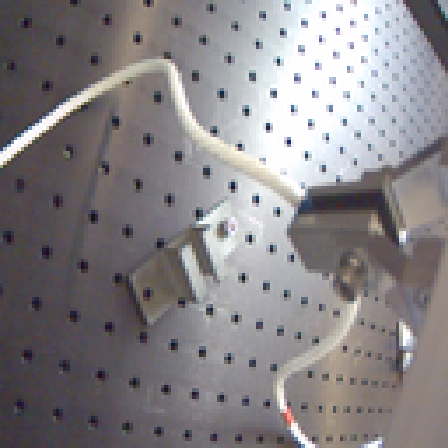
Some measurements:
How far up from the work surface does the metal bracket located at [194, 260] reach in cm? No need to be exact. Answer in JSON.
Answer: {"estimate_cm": 3}
